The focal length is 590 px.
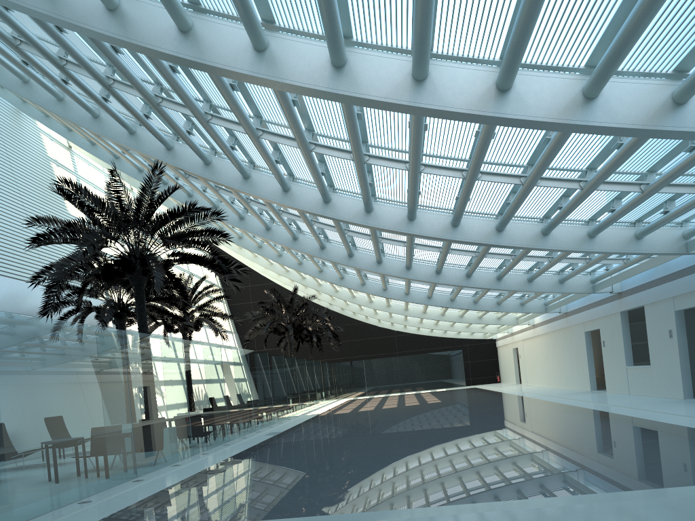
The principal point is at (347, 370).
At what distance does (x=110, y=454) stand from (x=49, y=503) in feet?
5.88

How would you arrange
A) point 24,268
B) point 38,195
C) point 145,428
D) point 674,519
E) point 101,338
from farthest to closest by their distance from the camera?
point 38,195 → point 24,268 → point 145,428 → point 101,338 → point 674,519

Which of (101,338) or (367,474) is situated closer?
(367,474)

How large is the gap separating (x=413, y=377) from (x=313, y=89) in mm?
35998

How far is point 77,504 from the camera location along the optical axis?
8.31m

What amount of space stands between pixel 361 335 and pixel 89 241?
107ft

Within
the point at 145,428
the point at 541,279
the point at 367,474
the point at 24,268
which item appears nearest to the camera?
the point at 367,474

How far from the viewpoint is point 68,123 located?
18.3m

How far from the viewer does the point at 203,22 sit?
23.0 feet

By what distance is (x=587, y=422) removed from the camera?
12375 millimetres

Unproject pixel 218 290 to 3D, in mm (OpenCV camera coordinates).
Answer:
(-5806, -3619, 26571)

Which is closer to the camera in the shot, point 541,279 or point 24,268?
point 541,279

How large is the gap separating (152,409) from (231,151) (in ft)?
17.5

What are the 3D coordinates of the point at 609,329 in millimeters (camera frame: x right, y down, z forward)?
(8746, -1375, 19729)

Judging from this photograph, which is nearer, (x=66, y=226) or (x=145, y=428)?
(x=145, y=428)

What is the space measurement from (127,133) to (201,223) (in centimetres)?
253

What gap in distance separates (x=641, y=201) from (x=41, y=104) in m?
13.1

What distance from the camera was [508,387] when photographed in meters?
33.2

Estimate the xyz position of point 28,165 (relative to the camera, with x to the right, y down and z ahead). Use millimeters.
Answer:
(-12043, -7749, 22316)

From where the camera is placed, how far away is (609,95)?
21.6ft

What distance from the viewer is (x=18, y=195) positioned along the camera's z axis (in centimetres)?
2097

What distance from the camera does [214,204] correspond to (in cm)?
1922

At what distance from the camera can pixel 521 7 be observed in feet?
17.3
